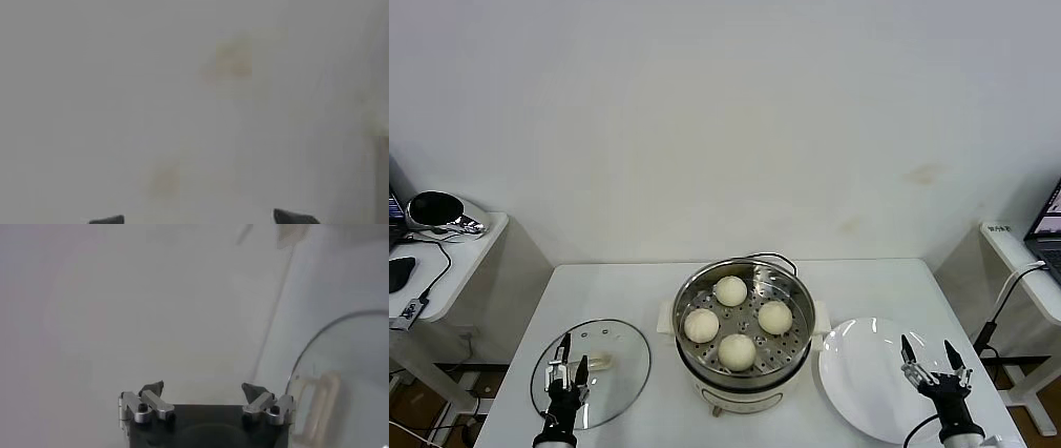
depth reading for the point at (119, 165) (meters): 0.621
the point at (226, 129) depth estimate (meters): 0.645
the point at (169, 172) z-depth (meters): 0.632
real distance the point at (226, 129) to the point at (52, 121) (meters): 0.292
